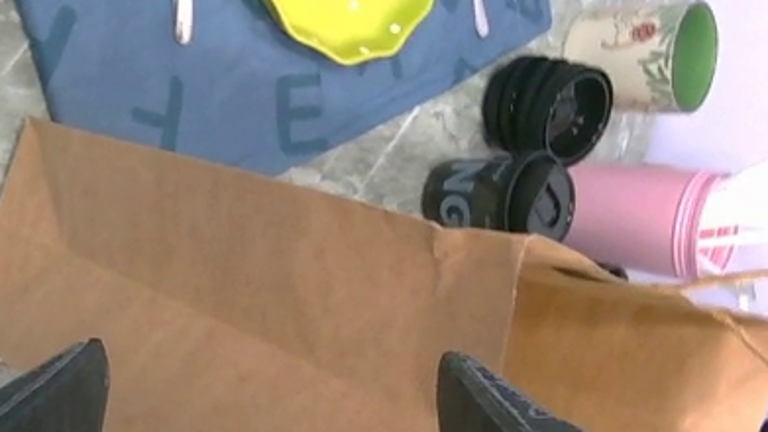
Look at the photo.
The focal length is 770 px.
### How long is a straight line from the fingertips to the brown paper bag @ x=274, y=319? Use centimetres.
12.0

